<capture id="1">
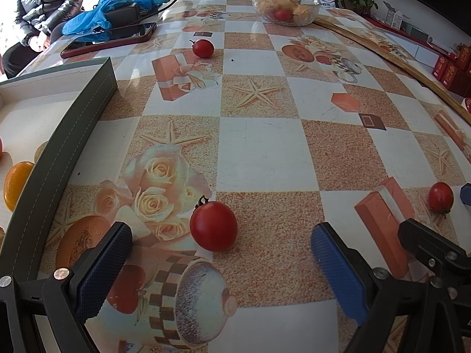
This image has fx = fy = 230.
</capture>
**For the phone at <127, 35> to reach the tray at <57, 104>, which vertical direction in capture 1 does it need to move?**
Down.

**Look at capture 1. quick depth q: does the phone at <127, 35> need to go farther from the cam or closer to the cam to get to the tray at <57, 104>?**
Closer.

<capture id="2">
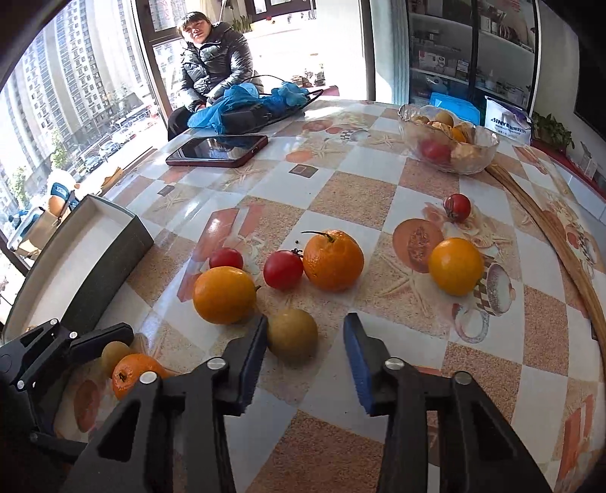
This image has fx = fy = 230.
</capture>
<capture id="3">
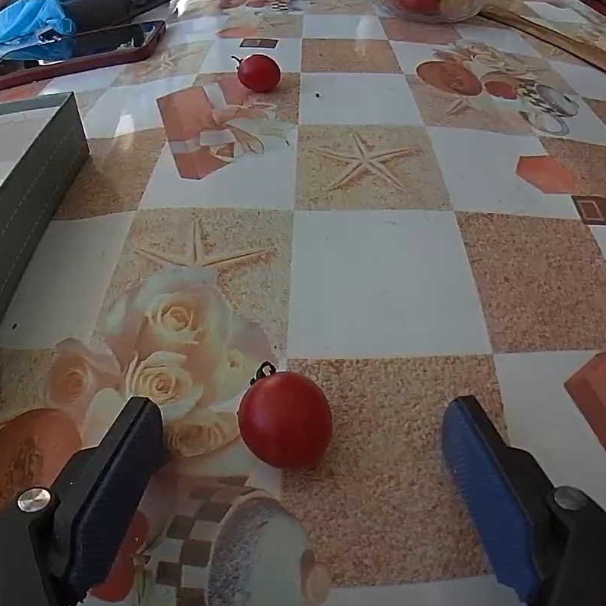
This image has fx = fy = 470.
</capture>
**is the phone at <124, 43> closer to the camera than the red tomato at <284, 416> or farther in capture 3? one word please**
Farther.

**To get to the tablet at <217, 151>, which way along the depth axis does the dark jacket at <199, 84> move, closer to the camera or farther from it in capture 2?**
Closer.

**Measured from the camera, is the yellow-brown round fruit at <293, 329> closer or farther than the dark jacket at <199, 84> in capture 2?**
Closer.

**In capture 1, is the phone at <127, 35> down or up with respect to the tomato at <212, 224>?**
Up.

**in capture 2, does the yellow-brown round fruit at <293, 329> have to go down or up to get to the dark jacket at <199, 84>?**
Up.

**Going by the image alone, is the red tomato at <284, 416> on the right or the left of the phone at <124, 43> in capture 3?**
Right.

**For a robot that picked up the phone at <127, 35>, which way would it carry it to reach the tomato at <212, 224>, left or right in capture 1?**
Right.

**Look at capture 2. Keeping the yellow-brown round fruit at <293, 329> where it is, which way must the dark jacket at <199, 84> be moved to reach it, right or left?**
Right.

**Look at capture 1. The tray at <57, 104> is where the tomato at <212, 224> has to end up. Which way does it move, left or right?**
Left.

